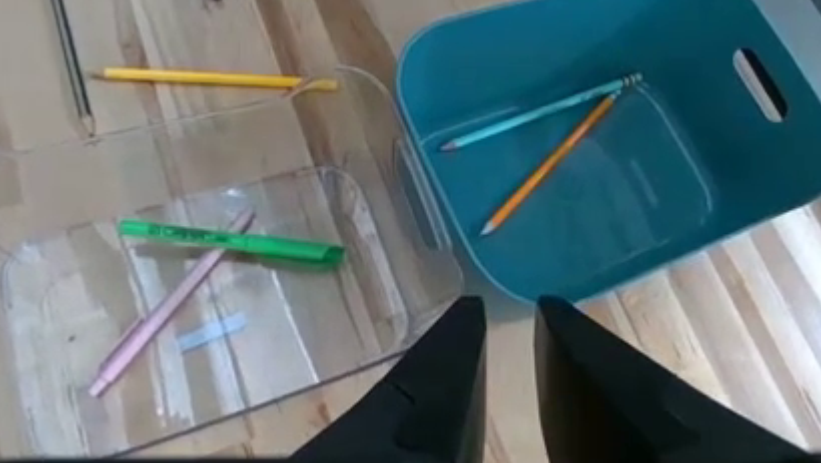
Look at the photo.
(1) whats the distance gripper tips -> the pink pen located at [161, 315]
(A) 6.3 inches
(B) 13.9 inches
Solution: B
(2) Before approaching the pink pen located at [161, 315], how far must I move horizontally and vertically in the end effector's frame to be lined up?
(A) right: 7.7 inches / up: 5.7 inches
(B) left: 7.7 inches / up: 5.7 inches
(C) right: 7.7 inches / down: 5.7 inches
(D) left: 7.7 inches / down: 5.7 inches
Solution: D
